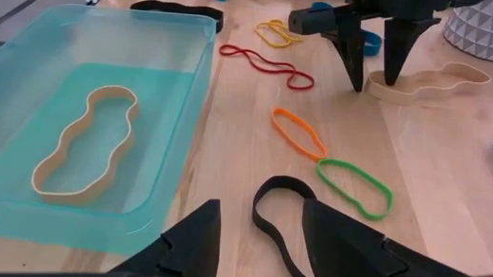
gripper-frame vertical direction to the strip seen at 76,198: Down.
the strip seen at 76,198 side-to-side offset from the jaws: 13.1 cm left.
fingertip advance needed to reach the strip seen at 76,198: 11.6 cm.
